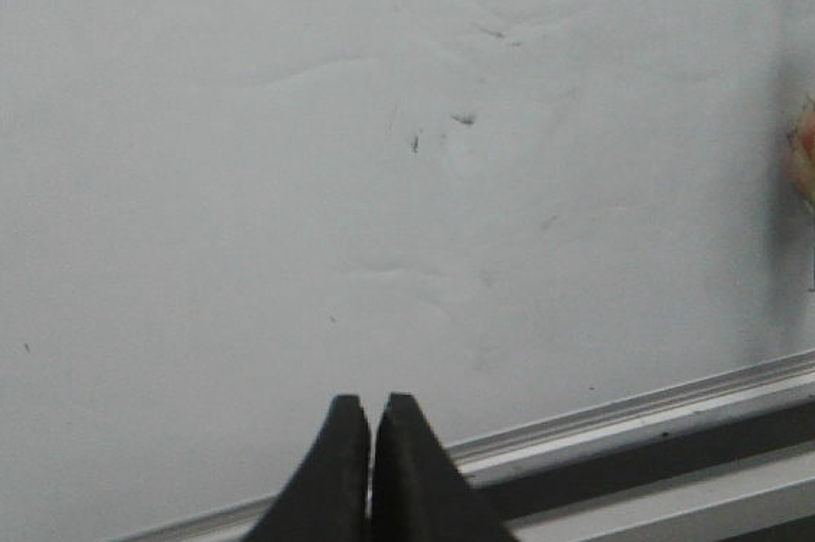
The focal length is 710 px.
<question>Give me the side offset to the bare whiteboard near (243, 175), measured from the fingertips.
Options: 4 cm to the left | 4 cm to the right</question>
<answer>4 cm to the left</answer>
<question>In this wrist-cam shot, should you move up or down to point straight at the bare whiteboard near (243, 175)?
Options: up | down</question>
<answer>up</answer>
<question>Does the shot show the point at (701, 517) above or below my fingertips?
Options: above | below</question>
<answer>below</answer>
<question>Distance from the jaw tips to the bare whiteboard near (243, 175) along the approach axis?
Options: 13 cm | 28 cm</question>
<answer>13 cm</answer>
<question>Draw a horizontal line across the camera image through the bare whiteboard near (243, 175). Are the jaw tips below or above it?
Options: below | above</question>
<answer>below</answer>
